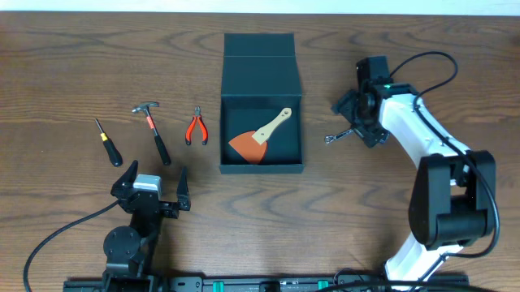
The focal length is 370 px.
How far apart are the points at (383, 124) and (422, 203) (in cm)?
18.8
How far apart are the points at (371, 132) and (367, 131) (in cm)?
0.9
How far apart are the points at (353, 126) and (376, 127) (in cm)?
5.2
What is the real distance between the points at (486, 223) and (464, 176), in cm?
6.7
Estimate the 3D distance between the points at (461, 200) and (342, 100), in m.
0.41
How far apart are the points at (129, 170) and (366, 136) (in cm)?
50.8
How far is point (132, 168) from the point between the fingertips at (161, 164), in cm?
5.7
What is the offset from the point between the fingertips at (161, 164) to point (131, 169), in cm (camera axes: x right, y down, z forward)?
-5.0, 1.0, -3.1
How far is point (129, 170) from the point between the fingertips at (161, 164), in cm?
6.3
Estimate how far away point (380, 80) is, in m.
0.72
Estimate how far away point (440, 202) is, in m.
0.48
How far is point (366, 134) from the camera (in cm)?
83.2
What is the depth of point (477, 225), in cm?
48.8
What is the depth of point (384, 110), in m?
0.63
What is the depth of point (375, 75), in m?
0.72
